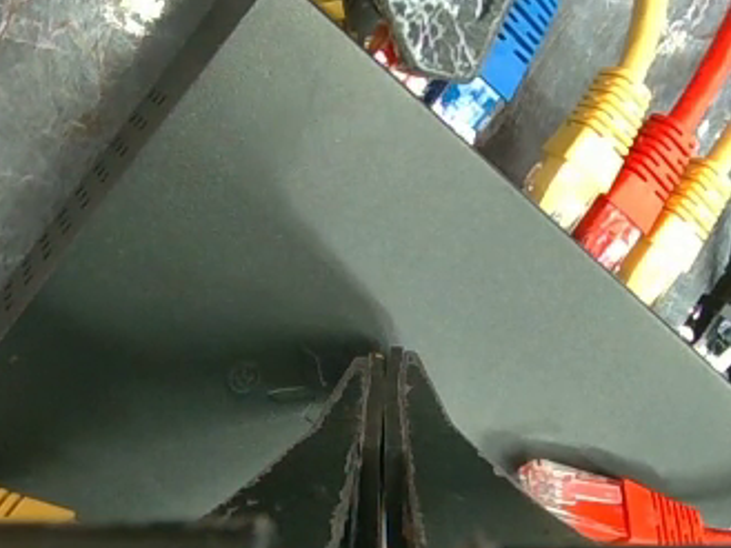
Relative to the camera, is the spot at pixel (32, 469) farther off than the loose red plug located at (614, 506)? Answer yes or no.
Answer:
No
I'm wondering how far the blue plug located at (492, 72) is from the spot at pixel (209, 27). Tell me briefly.
Answer:
Approximately 4.9cm.
How much more depth does the spot at pixel (525, 98) have than the spot at pixel (209, 27)? Tell me briefly.
Answer:
4.9cm.
